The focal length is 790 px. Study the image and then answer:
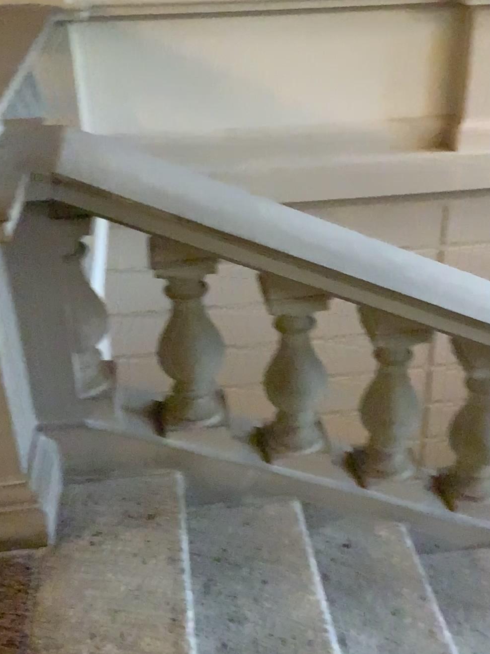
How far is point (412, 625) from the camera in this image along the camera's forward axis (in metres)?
2.17

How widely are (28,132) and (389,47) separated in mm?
3074

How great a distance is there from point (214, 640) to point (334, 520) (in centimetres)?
60

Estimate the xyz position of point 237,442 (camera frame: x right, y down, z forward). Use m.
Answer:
(-0.02, 0.33, 2.28)

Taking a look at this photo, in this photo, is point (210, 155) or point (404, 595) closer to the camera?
point (404, 595)

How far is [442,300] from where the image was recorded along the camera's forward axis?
6.79 feet

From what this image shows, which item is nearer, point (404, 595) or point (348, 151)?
point (404, 595)

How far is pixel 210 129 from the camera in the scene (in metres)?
4.48

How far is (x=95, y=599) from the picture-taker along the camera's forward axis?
1850mm

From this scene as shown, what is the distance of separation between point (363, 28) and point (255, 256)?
2.92 metres

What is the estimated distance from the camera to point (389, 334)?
2.20m

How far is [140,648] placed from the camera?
1.73 meters

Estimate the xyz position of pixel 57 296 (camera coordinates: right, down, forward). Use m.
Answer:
(-0.47, -0.08, 1.99)

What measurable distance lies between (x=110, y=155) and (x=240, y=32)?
2750 mm

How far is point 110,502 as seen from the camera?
2124 millimetres

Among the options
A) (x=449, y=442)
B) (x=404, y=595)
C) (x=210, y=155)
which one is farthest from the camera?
(x=210, y=155)

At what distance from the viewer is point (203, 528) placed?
7.37ft

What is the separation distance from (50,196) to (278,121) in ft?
9.59

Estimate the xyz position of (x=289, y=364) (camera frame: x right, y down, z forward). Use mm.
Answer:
(123, 102, 2192)

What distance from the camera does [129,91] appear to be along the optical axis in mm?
4344

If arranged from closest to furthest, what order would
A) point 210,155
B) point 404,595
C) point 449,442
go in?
point 404,595, point 449,442, point 210,155

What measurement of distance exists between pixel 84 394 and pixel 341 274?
0.74 metres
